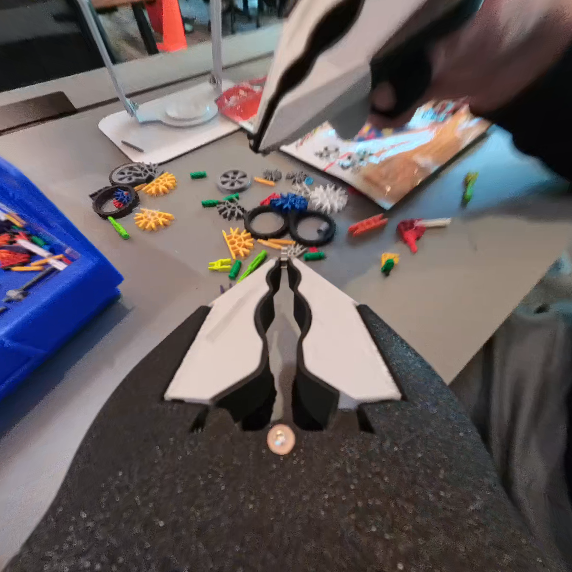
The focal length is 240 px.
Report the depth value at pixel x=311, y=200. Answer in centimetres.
Looks like 25.1 cm.
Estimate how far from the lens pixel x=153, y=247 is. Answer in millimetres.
224 mm.
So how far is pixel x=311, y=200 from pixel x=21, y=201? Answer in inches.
My estimate is 8.7 in.
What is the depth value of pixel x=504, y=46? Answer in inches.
It's about 5.6 in away.
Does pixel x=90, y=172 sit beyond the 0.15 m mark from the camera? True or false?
True
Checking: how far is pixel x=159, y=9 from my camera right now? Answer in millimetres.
2715 mm.
